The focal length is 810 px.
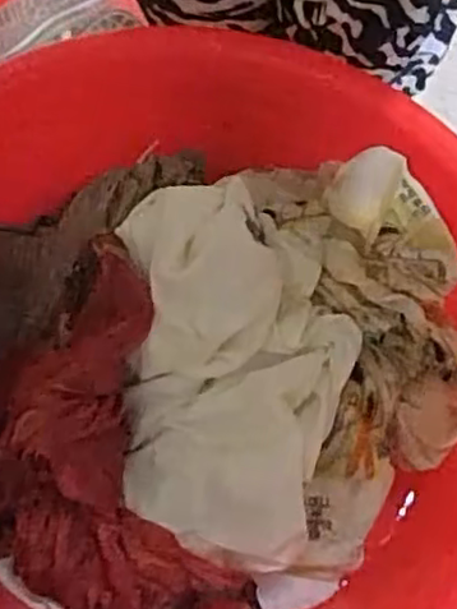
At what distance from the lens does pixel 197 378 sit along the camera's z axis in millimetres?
584

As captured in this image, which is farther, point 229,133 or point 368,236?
point 229,133

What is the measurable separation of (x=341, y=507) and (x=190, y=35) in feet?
1.39

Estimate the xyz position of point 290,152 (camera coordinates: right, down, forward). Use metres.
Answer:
(0.054, -0.133, 0.705)

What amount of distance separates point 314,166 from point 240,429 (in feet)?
0.82

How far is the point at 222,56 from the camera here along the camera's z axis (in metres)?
0.71

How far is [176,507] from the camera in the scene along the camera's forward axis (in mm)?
575

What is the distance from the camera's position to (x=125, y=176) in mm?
639

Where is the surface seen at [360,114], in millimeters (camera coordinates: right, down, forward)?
(112, -160, 677)

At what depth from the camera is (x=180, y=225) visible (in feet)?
1.91

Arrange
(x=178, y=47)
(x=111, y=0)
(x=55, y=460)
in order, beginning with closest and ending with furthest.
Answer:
(x=55, y=460), (x=178, y=47), (x=111, y=0)

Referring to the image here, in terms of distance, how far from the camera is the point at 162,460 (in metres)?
0.58

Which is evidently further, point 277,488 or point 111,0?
point 111,0

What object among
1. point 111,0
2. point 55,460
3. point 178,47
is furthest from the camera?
point 111,0

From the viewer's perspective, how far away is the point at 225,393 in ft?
1.91

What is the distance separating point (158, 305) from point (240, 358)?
0.07 metres

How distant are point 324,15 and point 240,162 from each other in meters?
0.14

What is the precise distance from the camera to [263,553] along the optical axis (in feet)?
1.81

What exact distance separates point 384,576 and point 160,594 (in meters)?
0.17

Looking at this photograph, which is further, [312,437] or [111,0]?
[111,0]

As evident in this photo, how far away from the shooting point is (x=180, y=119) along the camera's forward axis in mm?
724

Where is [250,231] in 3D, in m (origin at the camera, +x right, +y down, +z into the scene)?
(0.016, -0.052, 0.582)

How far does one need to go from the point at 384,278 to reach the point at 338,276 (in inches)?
1.37
